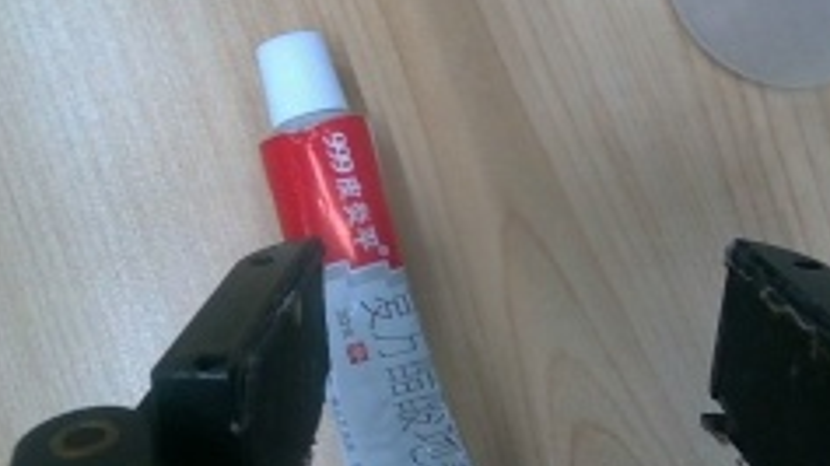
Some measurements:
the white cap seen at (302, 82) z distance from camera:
0.141 metres
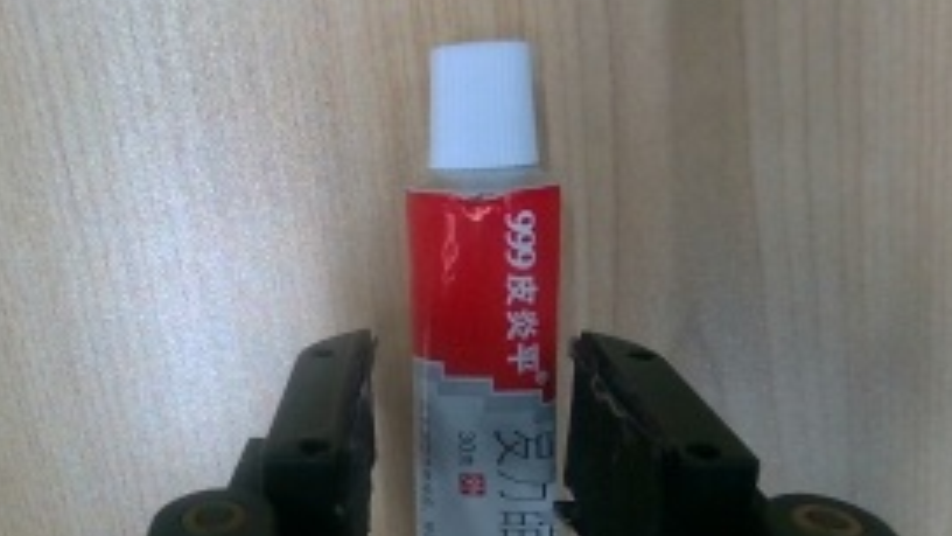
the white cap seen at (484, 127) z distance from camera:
0.084 metres
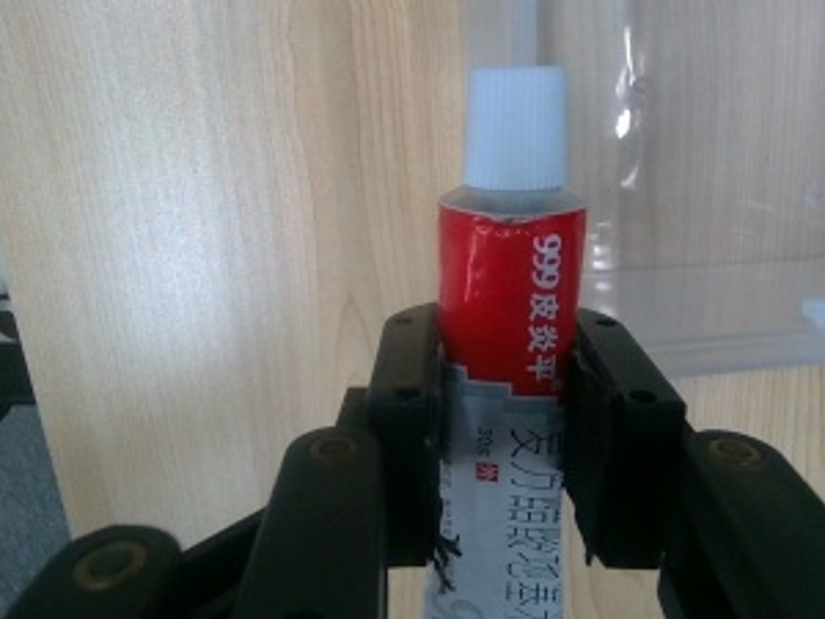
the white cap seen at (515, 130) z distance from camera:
0.083 metres
